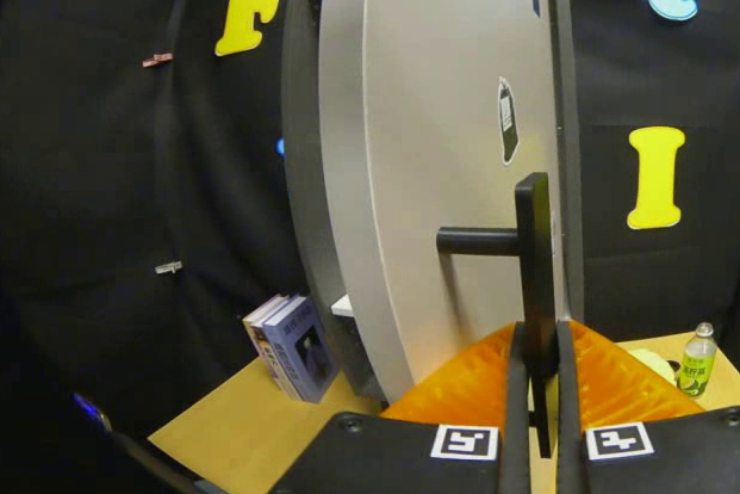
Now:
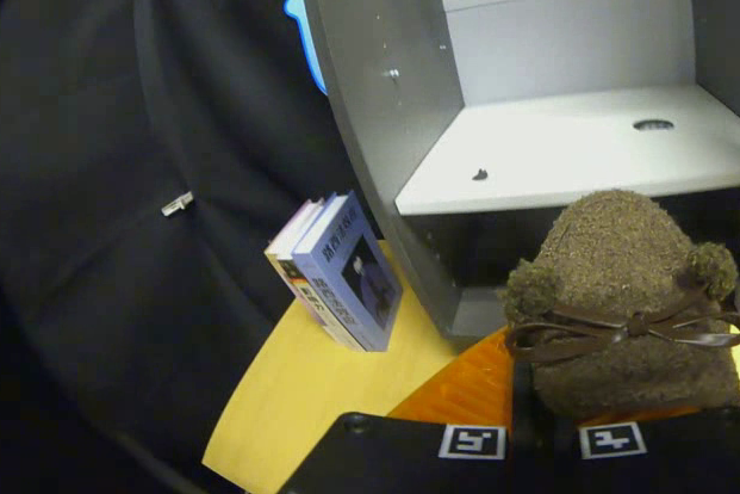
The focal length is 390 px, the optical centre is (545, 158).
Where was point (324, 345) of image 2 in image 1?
[271, 392]
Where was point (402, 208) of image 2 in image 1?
[336, 311]
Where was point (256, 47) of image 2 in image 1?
[253, 171]
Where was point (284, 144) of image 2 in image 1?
[265, 247]
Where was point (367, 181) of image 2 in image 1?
[315, 292]
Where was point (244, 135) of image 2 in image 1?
[236, 233]
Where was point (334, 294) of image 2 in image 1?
[287, 356]
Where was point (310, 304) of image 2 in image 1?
[268, 360]
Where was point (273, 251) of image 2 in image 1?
[249, 319]
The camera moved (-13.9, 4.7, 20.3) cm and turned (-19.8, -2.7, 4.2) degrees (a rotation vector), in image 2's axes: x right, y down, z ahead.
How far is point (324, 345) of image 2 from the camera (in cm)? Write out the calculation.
Same point in image 1: (271, 392)
Lens distortion: too large to triangulate
Depth ≈ 44.3 cm
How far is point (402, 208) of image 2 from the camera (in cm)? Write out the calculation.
Same point in image 1: (336, 311)
Lens distortion: too large to triangulate
Depth ≈ 30.8 cm
